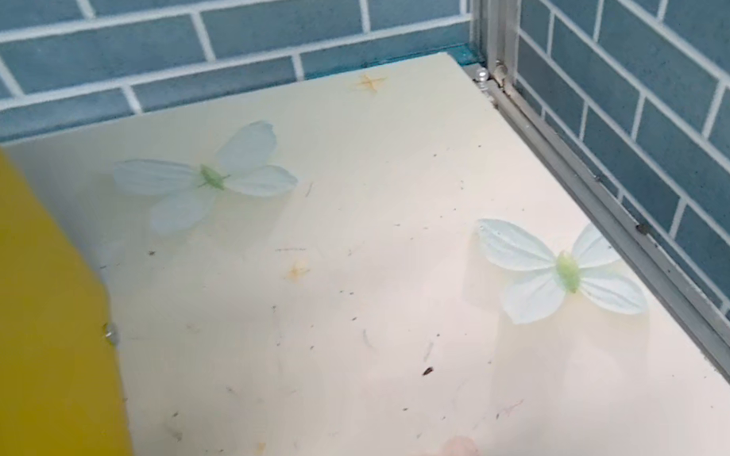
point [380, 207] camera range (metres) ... 0.368
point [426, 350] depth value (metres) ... 0.285
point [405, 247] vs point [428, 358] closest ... point [428, 358]
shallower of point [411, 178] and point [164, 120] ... point [411, 178]
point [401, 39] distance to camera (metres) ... 0.524
